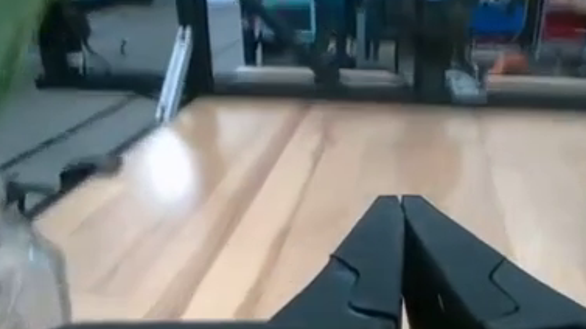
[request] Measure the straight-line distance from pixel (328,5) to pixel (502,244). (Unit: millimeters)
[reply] about 2431 mm
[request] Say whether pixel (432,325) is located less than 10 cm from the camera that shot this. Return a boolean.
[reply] true
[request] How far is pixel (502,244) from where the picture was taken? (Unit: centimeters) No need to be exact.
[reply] about 41 cm
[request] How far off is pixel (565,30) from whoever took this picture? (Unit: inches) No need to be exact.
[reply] about 127 in
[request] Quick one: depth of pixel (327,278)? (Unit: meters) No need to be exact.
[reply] about 0.07 m
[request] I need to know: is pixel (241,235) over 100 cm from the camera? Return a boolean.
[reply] false
